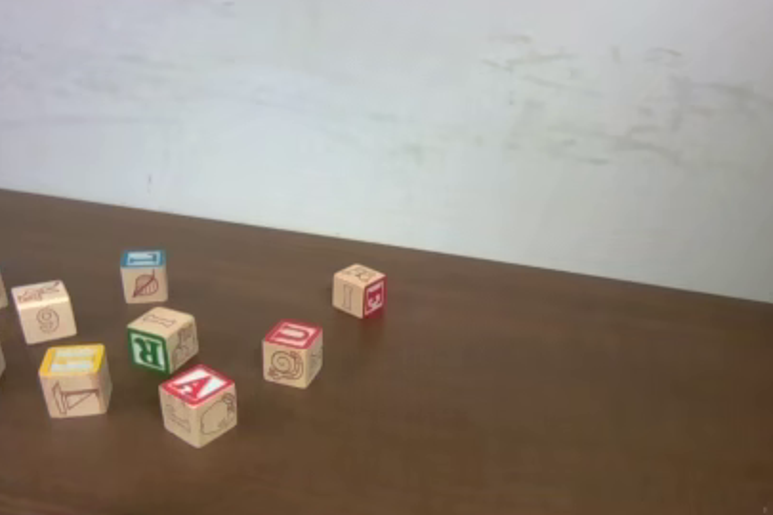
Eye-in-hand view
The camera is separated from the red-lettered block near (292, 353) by 39.5 centimeters.
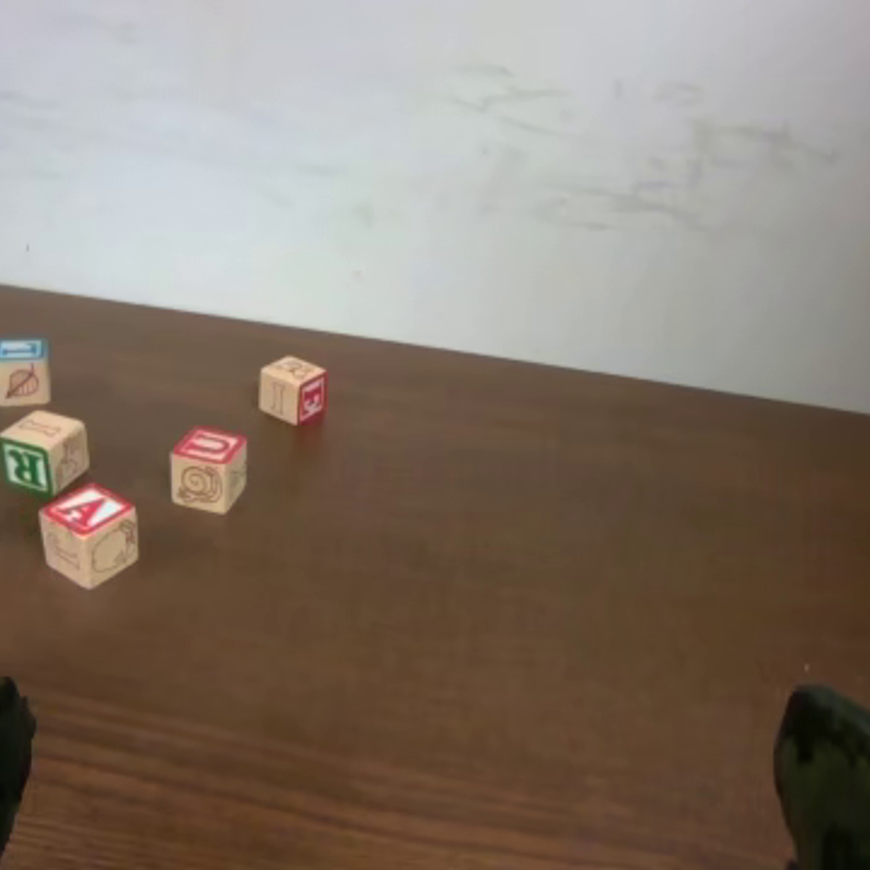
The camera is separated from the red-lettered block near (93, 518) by 34.3 centimeters.
